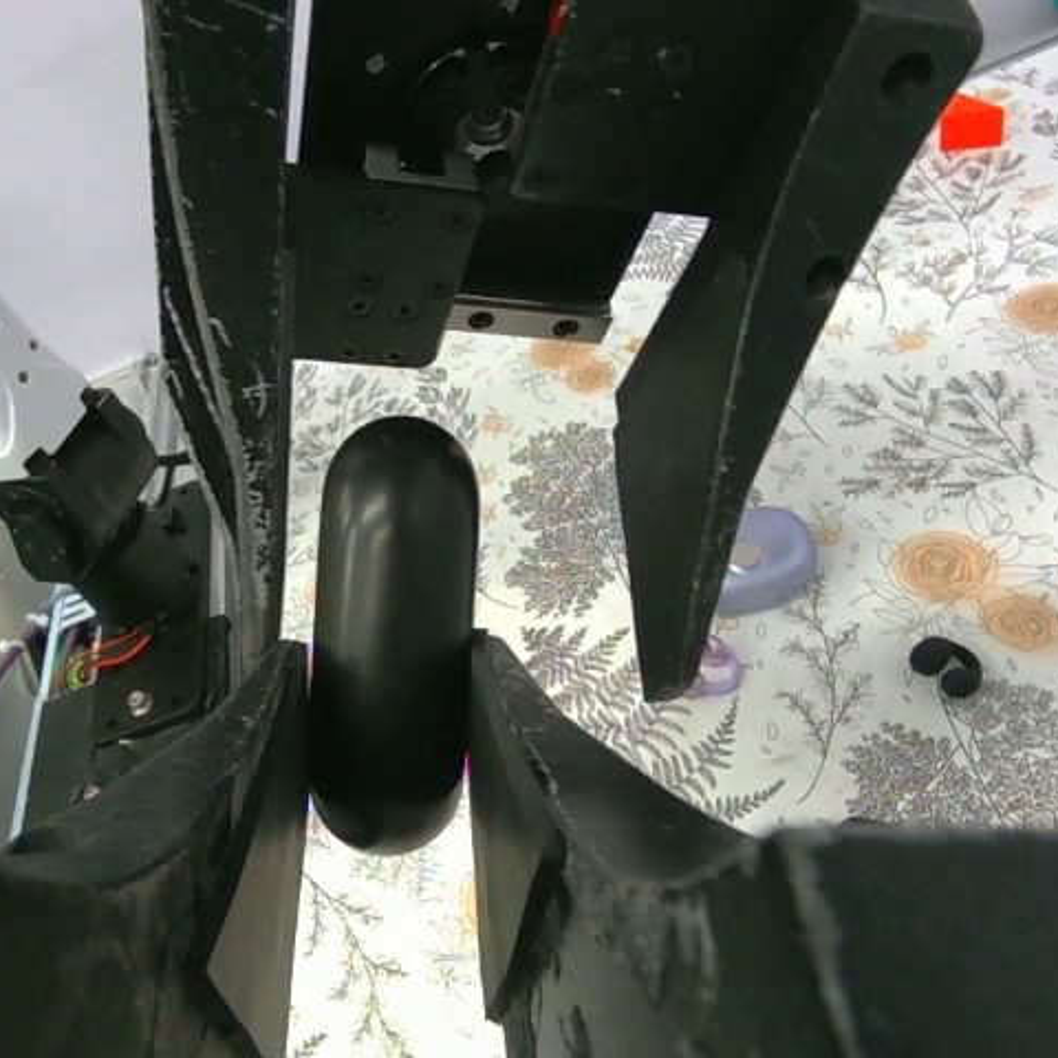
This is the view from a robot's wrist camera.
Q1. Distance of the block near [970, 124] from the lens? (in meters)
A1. around 0.598 meters

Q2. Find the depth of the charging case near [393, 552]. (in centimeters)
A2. around 13.6 centimeters

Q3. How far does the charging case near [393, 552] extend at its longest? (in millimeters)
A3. around 64 millimeters

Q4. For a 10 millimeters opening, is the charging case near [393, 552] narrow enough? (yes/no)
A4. no

